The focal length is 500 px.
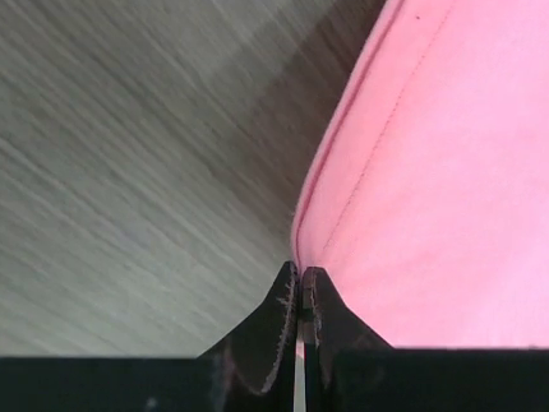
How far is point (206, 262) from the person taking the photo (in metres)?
0.209

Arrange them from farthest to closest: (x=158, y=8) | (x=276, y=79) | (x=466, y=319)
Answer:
(x=466, y=319) > (x=276, y=79) > (x=158, y=8)

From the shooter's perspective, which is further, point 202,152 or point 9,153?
point 202,152

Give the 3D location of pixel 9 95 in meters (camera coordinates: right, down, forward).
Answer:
(-0.083, -0.035, 0.165)

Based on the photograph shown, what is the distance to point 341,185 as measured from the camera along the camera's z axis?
21.1cm

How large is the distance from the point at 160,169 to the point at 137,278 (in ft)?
0.151

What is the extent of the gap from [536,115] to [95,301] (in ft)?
0.701

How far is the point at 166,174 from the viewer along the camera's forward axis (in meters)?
0.190

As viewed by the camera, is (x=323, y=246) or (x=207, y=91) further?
(x=323, y=246)

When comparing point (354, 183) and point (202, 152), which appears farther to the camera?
point (354, 183)

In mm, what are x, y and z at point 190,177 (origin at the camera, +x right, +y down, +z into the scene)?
(-31, -11, 194)

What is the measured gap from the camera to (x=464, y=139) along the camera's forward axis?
22.3cm

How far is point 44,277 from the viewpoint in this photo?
190mm

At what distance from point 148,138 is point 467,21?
13.6cm

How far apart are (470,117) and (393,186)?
4.7cm

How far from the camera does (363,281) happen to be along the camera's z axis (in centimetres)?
23.3

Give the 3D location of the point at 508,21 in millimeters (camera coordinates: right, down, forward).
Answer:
(100, -79, 207)

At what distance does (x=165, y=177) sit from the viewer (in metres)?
0.191

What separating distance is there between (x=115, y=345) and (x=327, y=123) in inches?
4.95

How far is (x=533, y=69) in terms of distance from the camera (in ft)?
0.722

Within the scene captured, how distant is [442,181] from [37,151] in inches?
6.54

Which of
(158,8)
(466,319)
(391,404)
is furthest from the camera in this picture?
(466,319)

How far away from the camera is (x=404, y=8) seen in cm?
19.1
